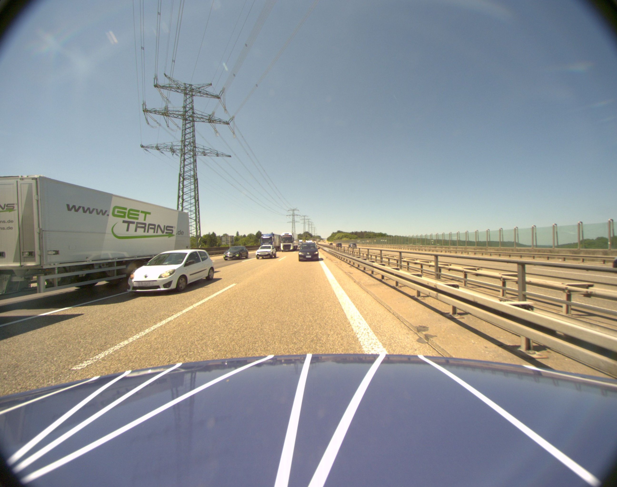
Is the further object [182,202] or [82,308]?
[182,202]

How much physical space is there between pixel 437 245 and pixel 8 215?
48.2 metres

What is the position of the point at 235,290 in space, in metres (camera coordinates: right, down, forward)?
(-2.77, 1.66, 8.06)

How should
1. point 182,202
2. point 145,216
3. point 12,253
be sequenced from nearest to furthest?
point 12,253, point 145,216, point 182,202

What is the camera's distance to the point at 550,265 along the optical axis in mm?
16748

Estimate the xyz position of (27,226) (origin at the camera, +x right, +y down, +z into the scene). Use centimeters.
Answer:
(-732, -51, 561)

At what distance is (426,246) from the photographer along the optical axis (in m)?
45.3

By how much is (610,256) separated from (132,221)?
107 feet

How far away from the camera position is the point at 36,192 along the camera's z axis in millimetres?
5781

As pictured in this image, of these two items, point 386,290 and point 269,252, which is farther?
point 269,252

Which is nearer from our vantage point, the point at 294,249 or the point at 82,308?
the point at 82,308

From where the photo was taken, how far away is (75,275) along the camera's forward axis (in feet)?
23.7

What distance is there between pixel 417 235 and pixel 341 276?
4570 centimetres

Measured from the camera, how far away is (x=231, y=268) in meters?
15.6

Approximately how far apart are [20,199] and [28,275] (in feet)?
6.65

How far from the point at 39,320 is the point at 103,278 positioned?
4152mm

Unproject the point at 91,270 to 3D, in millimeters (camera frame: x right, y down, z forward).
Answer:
(-7893, 881, 7820)

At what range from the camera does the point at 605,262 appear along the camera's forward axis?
1758 centimetres

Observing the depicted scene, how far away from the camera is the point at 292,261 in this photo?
20.0 meters

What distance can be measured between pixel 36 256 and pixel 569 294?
12222 mm

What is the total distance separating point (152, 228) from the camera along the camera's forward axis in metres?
10.0

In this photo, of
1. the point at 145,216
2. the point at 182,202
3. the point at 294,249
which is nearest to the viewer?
the point at 145,216

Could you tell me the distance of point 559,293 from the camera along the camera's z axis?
4082mm
